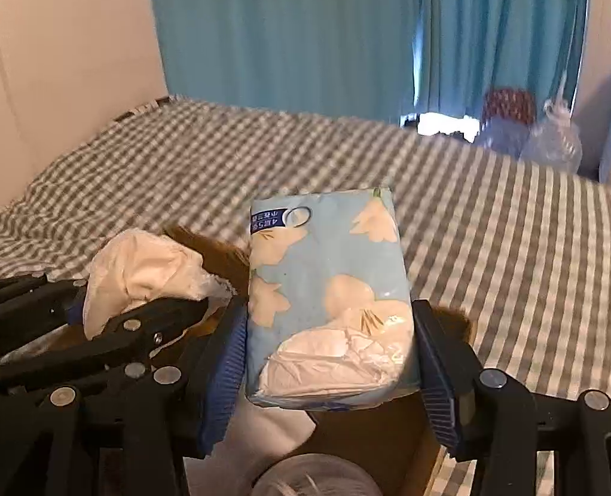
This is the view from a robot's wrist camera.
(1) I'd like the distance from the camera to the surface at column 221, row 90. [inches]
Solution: About 34.4 inches
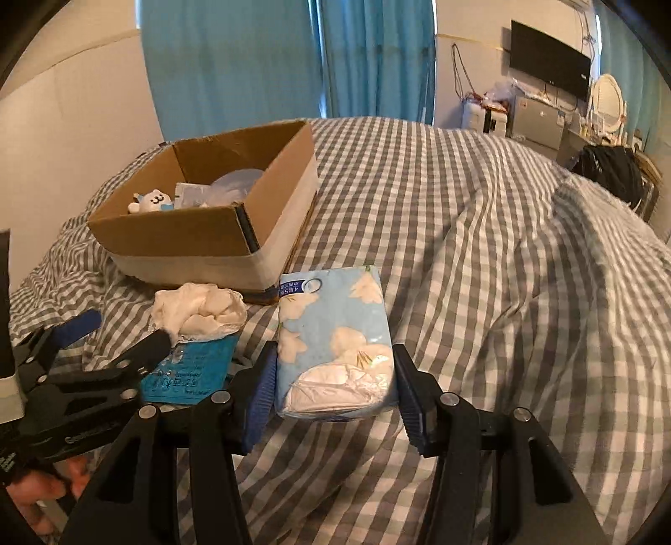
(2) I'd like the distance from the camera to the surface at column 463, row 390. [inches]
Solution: About 5.6 inches
